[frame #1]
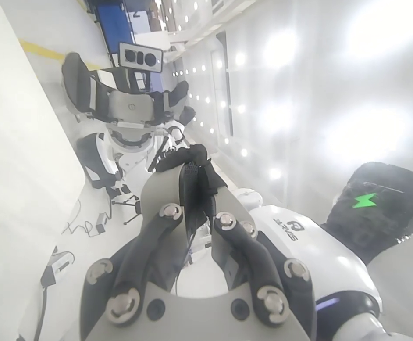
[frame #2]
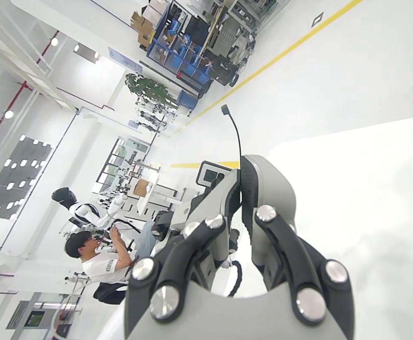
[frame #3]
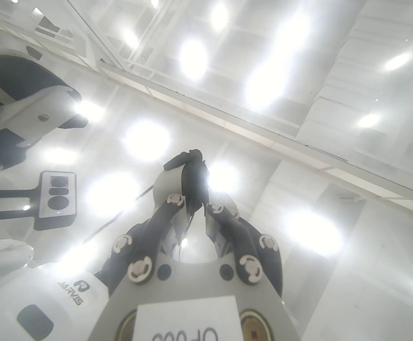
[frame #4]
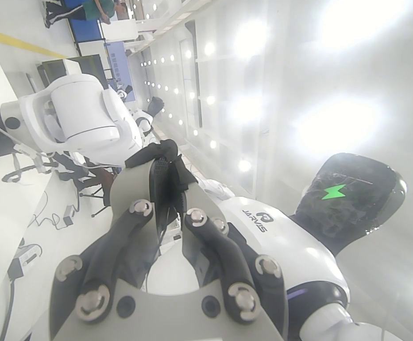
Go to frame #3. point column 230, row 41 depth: 4.7 m
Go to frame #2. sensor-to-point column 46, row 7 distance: 4.2 m
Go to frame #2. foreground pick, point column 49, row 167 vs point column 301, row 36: point column 301, row 36
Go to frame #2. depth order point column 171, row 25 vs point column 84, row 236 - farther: point column 171, row 25
